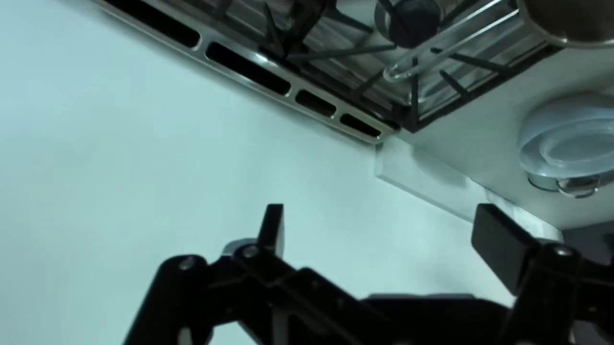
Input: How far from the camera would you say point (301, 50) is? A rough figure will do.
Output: That's 54 cm.
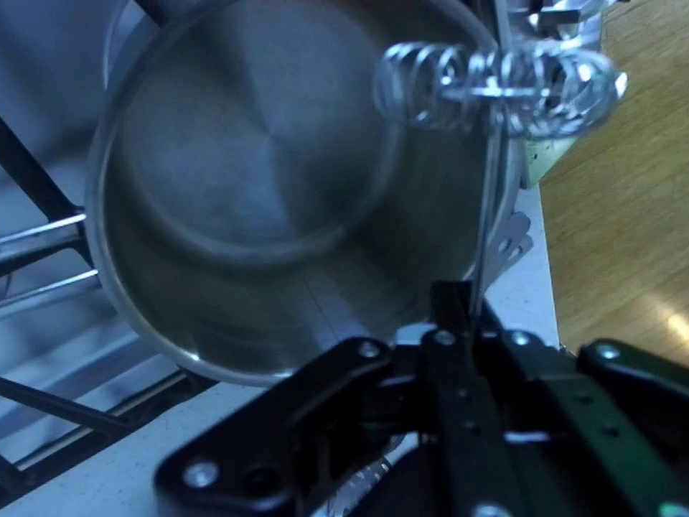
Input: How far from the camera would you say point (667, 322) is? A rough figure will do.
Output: That's 247 cm.
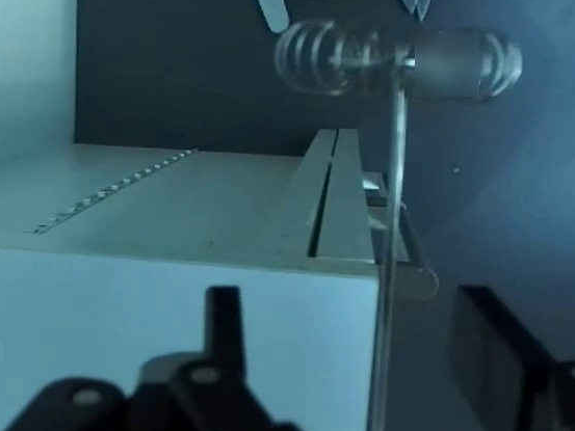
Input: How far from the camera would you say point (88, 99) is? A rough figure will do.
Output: That's 84 cm.
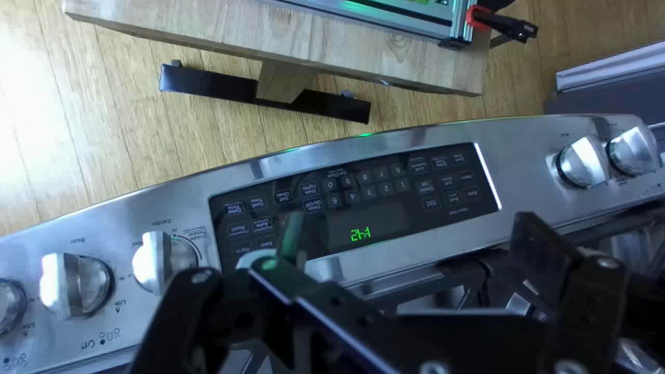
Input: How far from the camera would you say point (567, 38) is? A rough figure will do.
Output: That's 152 cm.
